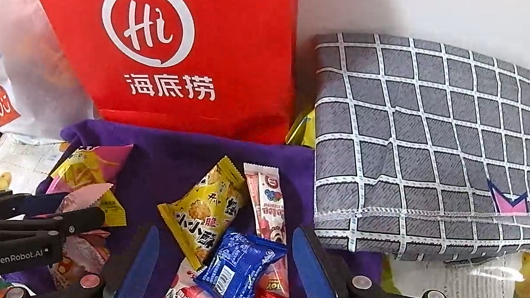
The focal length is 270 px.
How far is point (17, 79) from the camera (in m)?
0.233
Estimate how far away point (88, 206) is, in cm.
20.2
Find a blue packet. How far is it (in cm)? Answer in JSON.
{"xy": [241, 259], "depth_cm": 18.6}
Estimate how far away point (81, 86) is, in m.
0.299
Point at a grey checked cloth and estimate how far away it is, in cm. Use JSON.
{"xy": [433, 164], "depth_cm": 18.9}
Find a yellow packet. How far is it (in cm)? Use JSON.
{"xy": [199, 218], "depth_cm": 20.5}
